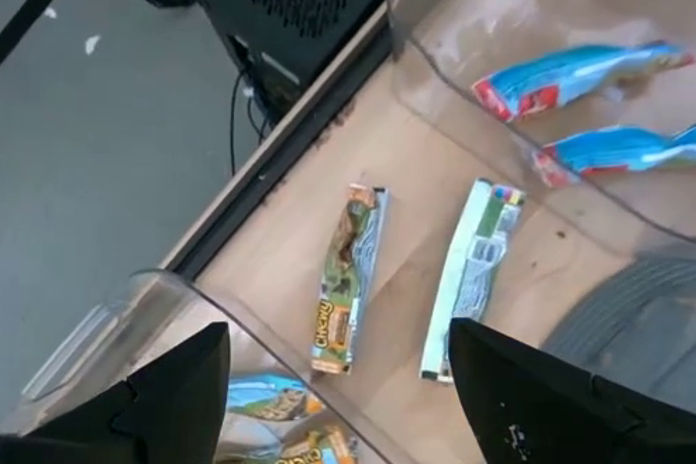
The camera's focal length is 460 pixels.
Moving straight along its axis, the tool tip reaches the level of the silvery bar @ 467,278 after 7.7 in.
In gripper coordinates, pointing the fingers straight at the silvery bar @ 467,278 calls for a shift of 4.3 in to the right and 2.7 in down.
